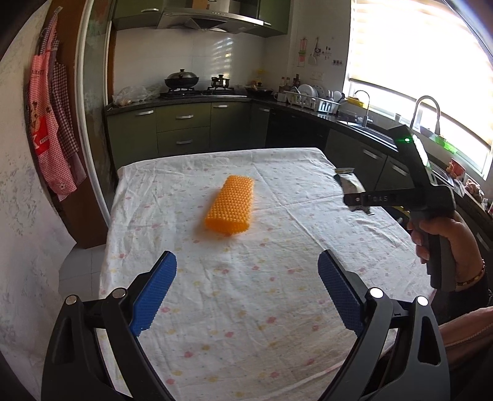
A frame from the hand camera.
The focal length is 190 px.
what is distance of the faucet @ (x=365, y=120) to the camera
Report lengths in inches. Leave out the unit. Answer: 43.3
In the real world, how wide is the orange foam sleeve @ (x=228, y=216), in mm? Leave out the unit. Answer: 62
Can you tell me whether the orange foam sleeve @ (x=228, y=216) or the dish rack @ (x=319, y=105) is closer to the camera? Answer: orange foam sleeve
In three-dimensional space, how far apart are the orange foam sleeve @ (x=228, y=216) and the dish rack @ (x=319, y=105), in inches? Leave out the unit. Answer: 54.1
